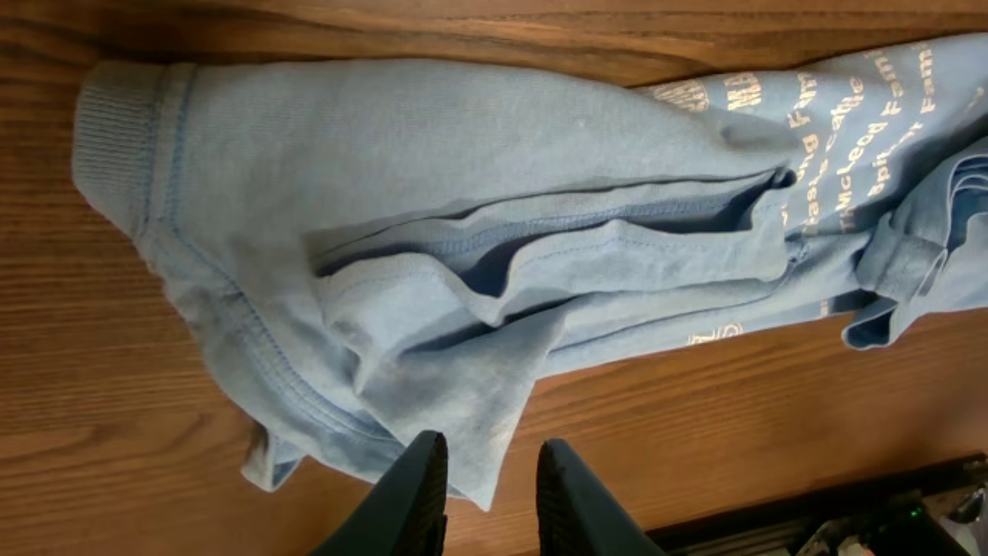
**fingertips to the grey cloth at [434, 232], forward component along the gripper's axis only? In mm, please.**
Approx. 91 mm.

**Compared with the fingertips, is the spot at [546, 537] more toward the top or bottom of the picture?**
The spot at [546, 537] is nearer the bottom of the picture than the fingertips.

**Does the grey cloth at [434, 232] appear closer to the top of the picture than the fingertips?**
Yes.

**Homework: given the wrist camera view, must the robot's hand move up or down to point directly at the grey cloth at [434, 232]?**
Up, as the camera sees it.

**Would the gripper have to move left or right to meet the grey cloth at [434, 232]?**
That's left.

